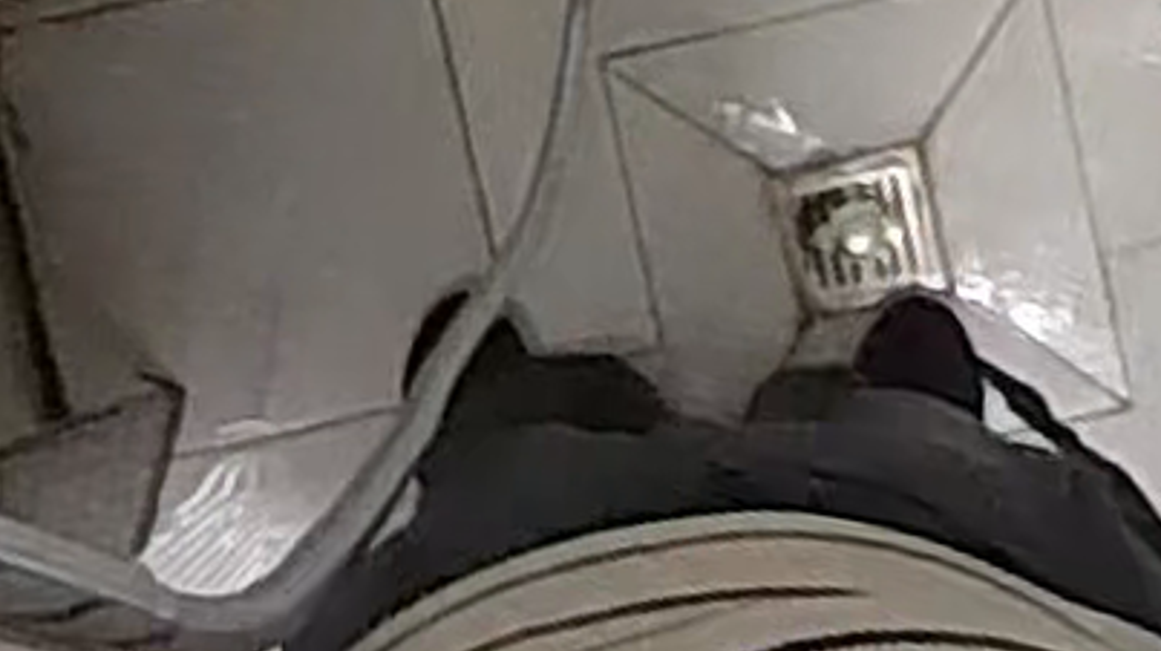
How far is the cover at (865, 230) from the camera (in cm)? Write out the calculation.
Edges: (788, 249), (936, 215)
True span ~ 10.0 cm
Span in the image = sqrt((936 - 788)**2 + (249 - 215)**2) = 152 px
Focal length ~ 2150 px
Depth = focal length * true span / span in the image = 2150 * 10.0 / 152 = 141.4 cm
